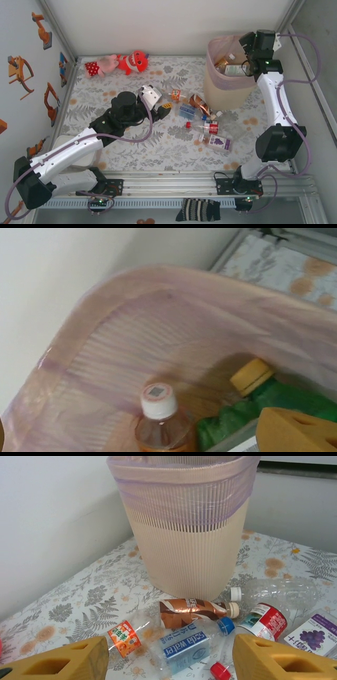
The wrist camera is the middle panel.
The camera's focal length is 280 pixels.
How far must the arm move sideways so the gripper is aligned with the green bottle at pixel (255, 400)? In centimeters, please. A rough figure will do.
10 centimeters to the right

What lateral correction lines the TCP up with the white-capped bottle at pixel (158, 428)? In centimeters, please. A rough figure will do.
3 centimeters to the right

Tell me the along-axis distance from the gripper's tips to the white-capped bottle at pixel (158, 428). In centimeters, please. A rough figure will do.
11 centimeters

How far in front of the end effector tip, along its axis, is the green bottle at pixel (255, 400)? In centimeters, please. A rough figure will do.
10 centimeters

